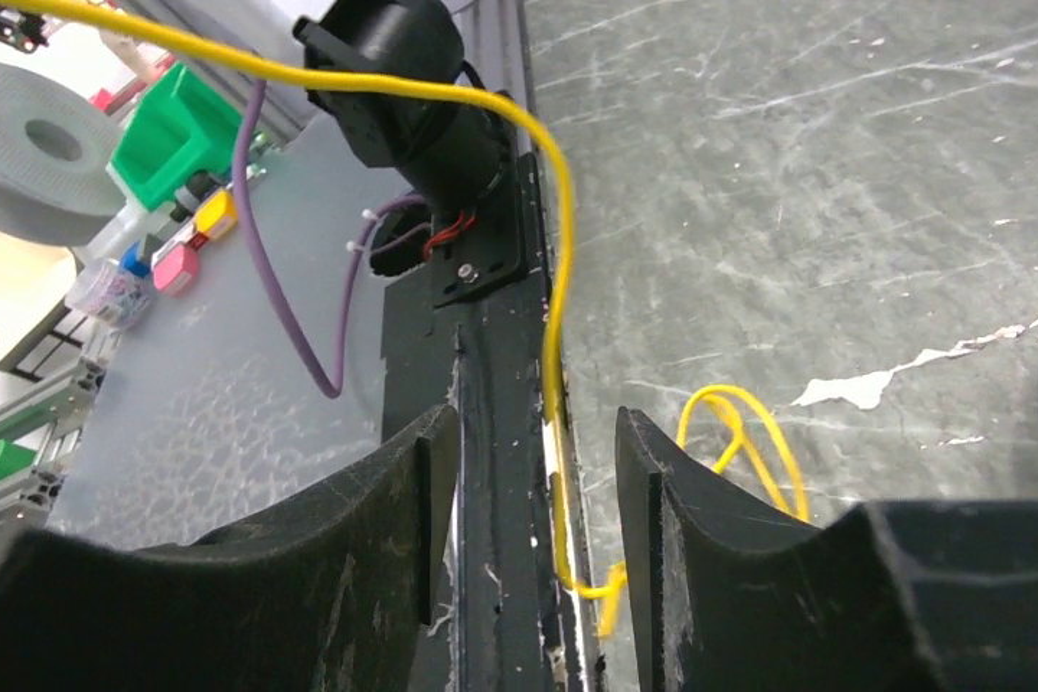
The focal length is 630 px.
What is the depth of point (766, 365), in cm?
28.1
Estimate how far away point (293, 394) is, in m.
0.444
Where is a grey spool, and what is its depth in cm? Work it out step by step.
Pixel: (29, 140)
Edges: (31, 72), (31, 240)
Apparent span = 240 - 72 = 168 px
Actual span ~ 19.6 cm
Depth = focal length * actual span / apparent span = 630 * 19.6 / 168 = 73.5 cm
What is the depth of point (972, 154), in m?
0.282
